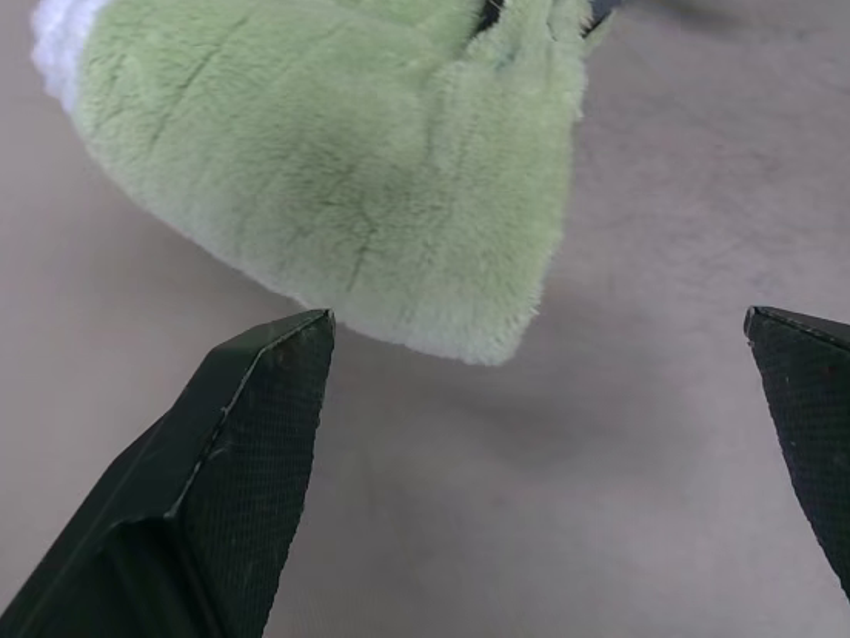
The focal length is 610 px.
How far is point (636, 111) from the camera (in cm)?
18.3
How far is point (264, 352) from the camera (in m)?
0.08
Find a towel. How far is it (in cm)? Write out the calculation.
Position in the image: (273, 67)
Endpoints: (35, 51), (570, 143)
Apparent size = sqrt((570 - 35)**2 + (143 - 51)**2) = 543 px
Actual size ~ 10.7 cm
Depth = focal length * actual size / apparent size = 610 * 10.7 / 543 = 12.0 cm
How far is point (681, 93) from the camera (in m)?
0.19
